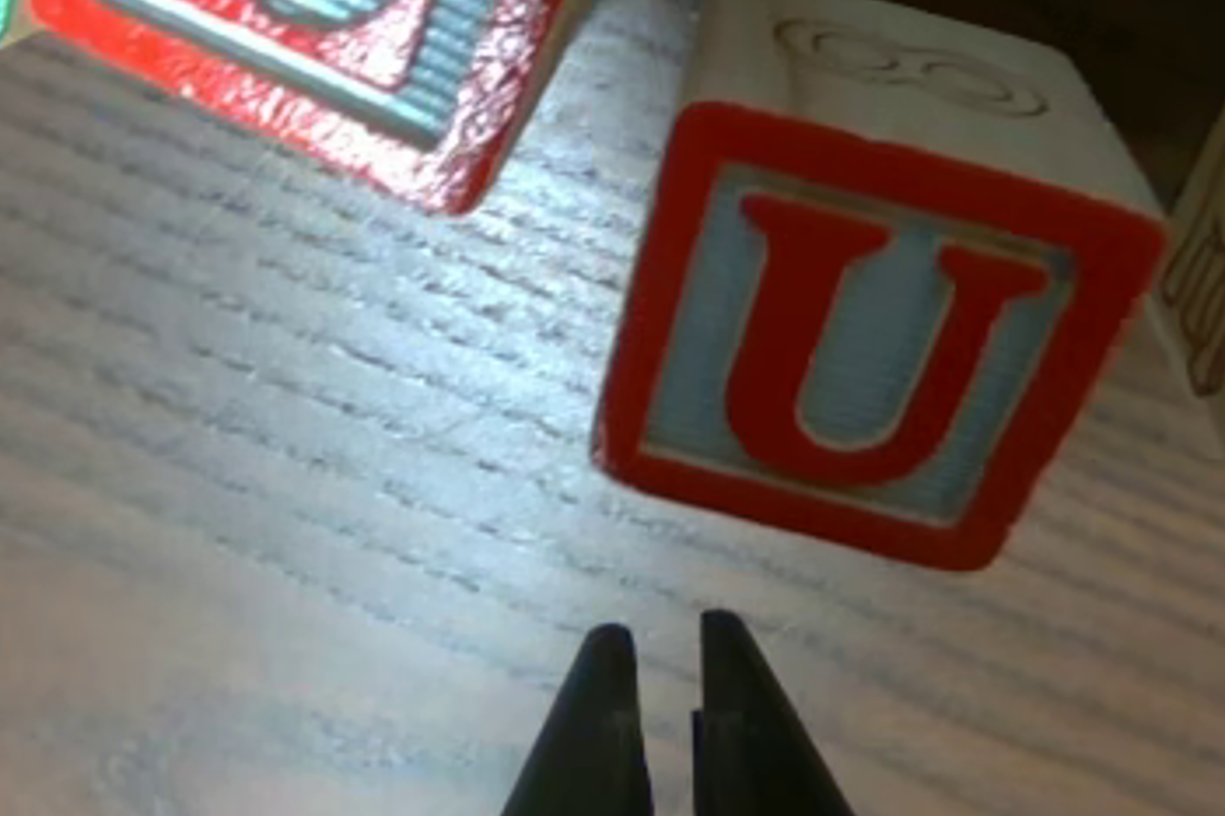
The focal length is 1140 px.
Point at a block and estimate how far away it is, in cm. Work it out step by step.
Pixel: (901, 250)
Opposite edges: (651, 216), (1114, 341)
Size in pixels = sqrt((1114 - 651)^2 + (341 - 216)^2) = 480 px
Physical size ≈ 2.9 cm
Depth = focal length * physical size / size in pixels = 1140 * 2.9 / 480 = 6.9 cm
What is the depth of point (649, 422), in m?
0.08
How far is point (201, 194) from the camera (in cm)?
10.8
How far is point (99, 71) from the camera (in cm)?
10.3
